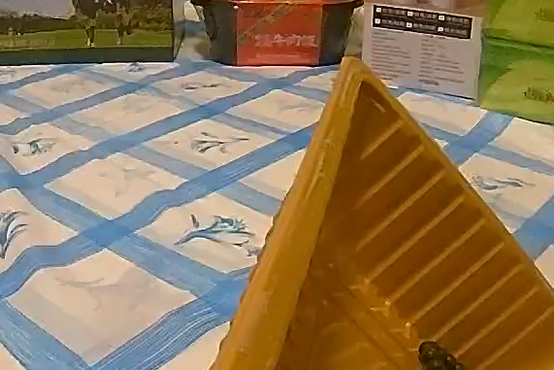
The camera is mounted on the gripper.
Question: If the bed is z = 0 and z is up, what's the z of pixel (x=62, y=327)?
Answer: Its height is 0.0 cm.

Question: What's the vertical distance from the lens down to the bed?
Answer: It's 25.9 cm up.

